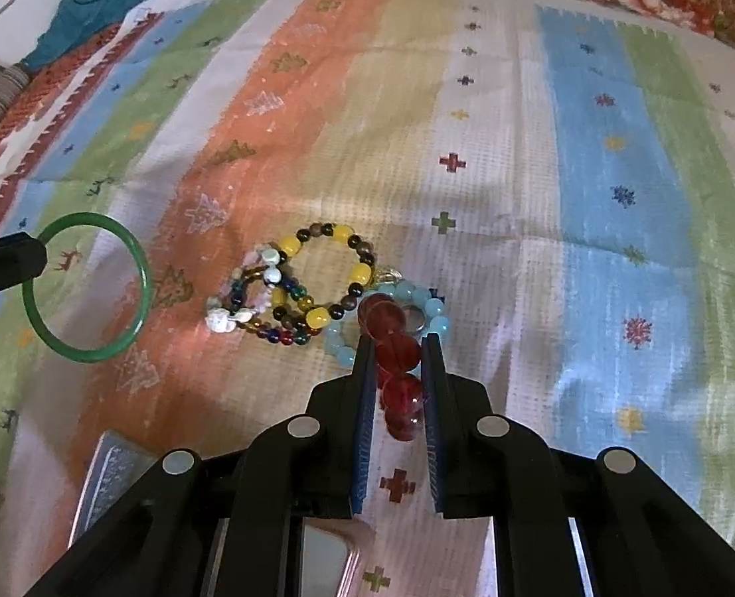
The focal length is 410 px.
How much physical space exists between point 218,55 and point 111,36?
37.2 centimetres

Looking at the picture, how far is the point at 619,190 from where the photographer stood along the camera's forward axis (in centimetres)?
27.2

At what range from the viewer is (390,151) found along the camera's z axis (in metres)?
0.309

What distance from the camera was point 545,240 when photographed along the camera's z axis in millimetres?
259

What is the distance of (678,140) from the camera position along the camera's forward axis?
28.9cm

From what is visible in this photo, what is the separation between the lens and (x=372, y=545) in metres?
0.198

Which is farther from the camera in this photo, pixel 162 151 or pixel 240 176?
pixel 162 151

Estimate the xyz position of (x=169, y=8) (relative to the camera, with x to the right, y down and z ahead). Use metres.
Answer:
(-0.373, -0.499, 0.530)

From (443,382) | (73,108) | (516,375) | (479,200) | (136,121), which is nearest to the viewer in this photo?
(443,382)

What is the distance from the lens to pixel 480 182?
0.937ft

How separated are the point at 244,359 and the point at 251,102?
0.842ft

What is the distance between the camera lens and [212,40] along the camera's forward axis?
1.413 ft

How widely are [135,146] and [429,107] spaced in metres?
0.302

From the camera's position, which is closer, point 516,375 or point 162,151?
point 516,375

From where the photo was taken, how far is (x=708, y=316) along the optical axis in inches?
8.64

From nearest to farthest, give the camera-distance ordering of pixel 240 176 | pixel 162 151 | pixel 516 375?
pixel 516 375 < pixel 240 176 < pixel 162 151

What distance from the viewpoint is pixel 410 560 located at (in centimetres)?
19.0

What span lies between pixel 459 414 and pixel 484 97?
0.328 meters

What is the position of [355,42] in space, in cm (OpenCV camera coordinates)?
(-1.9, -28.1, 38.8)

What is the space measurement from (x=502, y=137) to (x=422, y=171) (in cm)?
7.7

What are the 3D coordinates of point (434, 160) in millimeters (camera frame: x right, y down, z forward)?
(51, -106, 299)

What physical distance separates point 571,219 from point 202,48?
479 millimetres

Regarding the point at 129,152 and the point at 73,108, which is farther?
the point at 73,108
